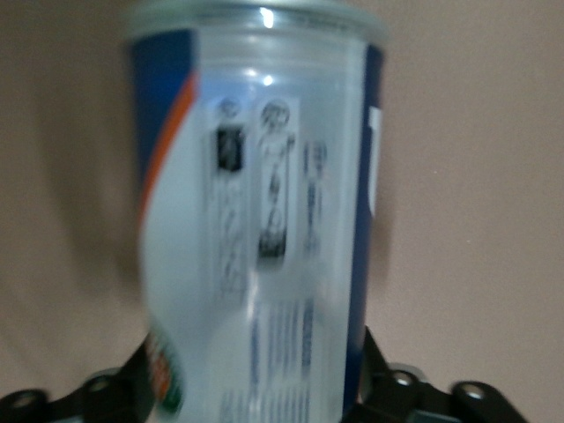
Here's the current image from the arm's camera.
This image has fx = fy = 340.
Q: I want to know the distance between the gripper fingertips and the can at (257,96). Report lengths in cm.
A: 12.1 centimeters
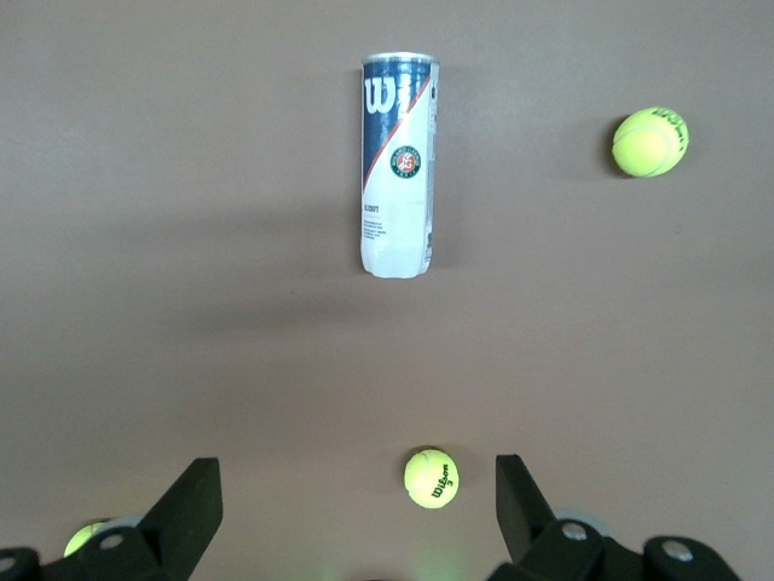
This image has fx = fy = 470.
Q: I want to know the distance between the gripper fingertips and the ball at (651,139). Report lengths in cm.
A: 44.3 centimeters
